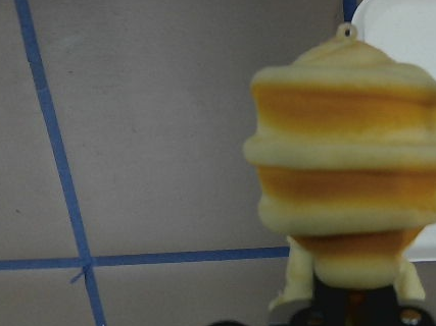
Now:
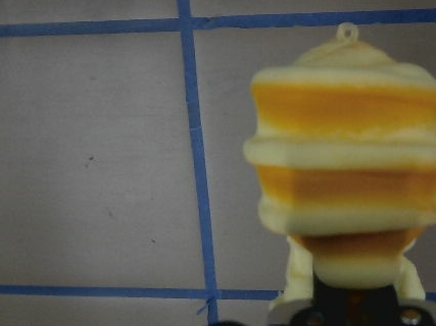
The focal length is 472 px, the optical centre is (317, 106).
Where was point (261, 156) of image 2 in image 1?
moved
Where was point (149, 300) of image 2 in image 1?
[23, 272]
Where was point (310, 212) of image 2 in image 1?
moved
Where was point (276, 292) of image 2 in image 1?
[152, 255]
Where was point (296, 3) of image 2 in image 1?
out of view
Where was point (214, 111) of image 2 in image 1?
[60, 70]
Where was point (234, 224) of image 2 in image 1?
[98, 188]
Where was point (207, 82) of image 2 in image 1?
[47, 38]
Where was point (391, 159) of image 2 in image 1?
moved
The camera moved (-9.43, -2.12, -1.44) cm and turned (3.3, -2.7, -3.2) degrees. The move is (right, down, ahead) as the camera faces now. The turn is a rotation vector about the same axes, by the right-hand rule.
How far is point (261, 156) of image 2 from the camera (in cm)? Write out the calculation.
Match in image 1: it moved, so can't triangulate
Depth ≈ 11.9 cm
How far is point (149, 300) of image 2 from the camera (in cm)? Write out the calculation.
Match in image 1: (23, 272)
Lens distortion: small
With the camera's turn undone = (23, 272) rotated by (-3.3, 2.7, 3.2) degrees = (38, 282)
Disparity in x = 38 - 149 = -111 px
Pixels from centre = 38 - 317 = -279 px
Depth = (focal length × move right - pixels from centre × move ahead) / disparity = (472 × (-9.43) - (-279) × (-1.44)) / (-111) = (-4450.96 - 401.76) / (-111) = -4852.72 / (-111) = 43.7 cm
